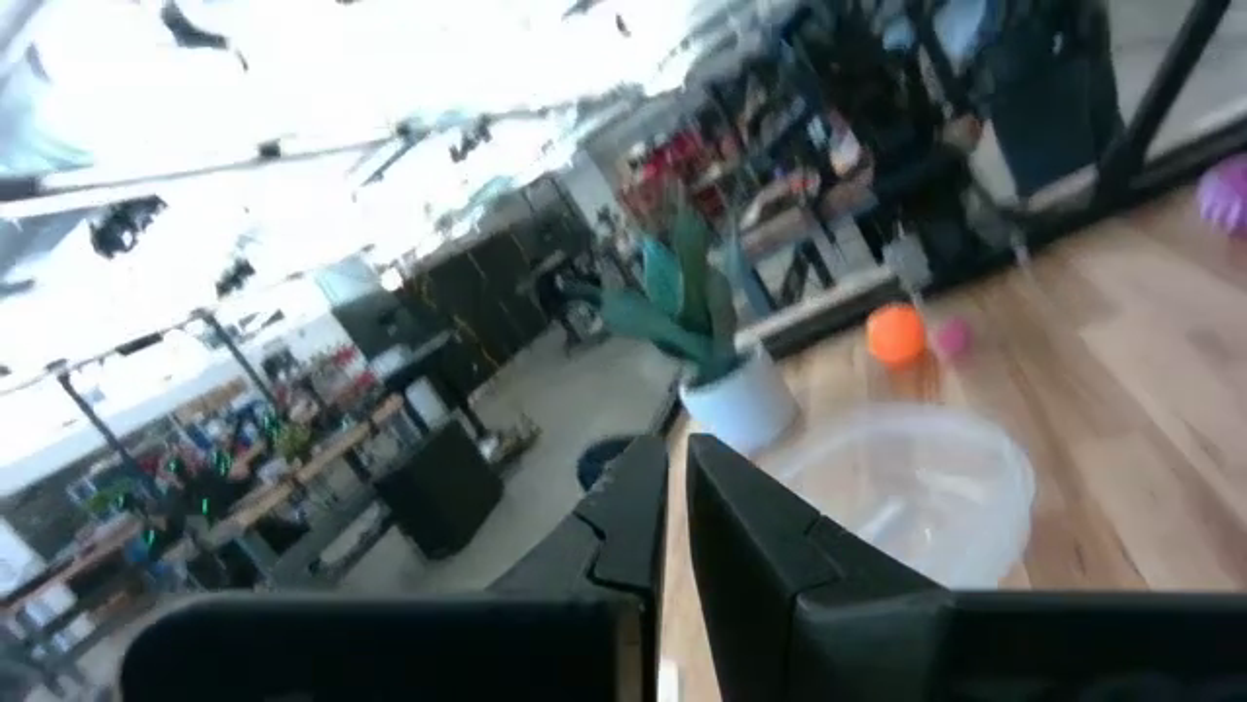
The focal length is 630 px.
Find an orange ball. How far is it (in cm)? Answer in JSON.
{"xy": [893, 322], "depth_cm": 57.4}
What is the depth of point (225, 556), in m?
3.166
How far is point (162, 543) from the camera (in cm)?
325.9
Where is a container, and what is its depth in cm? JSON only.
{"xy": [910, 470], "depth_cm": 42.5}
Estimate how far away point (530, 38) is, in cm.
447.2
